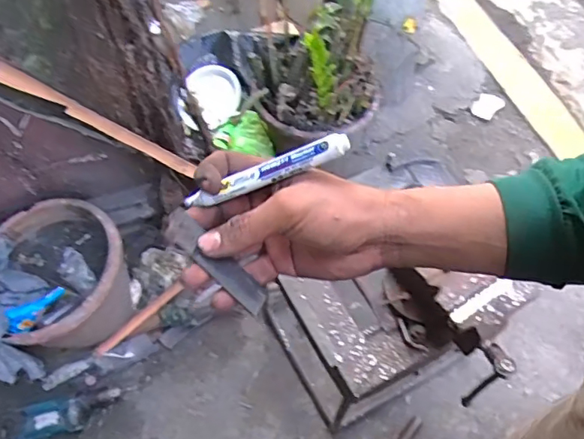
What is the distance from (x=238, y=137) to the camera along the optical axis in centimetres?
163.1

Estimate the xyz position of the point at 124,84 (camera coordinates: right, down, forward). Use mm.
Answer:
(-394, -317, 1250)

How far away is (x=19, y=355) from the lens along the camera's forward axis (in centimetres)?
124.4

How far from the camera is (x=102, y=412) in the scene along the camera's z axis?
1.362m

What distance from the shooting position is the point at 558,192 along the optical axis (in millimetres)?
356

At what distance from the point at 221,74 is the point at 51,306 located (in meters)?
0.890

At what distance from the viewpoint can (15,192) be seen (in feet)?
4.424

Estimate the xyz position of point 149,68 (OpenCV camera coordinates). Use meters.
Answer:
(-0.336, -0.355, 1.255)

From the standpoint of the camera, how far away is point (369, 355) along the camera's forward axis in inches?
38.09

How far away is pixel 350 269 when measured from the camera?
14.85 inches

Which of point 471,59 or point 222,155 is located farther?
point 471,59

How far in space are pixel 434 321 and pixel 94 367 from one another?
2.964ft

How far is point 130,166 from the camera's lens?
1.435m

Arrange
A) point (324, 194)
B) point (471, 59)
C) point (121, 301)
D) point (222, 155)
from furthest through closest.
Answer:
1. point (471, 59)
2. point (121, 301)
3. point (222, 155)
4. point (324, 194)

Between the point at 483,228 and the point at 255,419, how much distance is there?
114.0 centimetres

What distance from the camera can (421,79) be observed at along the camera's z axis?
6.333 ft

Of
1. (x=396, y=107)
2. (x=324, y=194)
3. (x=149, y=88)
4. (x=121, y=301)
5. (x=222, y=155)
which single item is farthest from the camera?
(x=396, y=107)

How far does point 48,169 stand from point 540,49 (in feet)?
6.292

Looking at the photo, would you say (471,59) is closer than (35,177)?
No

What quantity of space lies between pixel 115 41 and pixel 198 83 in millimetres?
541

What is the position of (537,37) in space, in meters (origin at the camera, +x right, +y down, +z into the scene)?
(1.013, -0.750, 2.198)

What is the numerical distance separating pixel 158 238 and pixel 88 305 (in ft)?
1.375

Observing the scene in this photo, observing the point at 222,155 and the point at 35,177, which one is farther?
the point at 35,177
